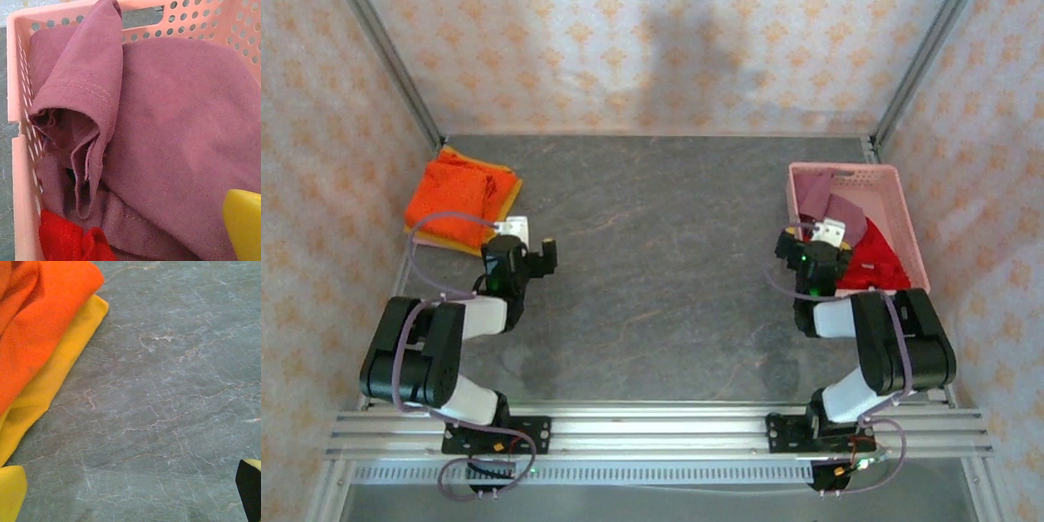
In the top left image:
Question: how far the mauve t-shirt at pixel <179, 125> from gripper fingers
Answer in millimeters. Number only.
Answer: 66

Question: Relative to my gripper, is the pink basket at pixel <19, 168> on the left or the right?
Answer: left

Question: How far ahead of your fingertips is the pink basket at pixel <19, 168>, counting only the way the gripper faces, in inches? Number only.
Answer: 0.4

